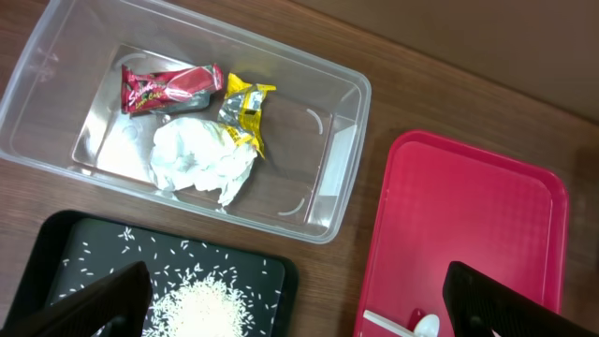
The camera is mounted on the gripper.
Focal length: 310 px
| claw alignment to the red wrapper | left: 16.7 cm, then up: 0.1 cm |
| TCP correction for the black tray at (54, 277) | left: 27.0 cm, then down: 18.1 cm |
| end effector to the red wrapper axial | 28.1 cm |
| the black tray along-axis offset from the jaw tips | 17.3 cm |
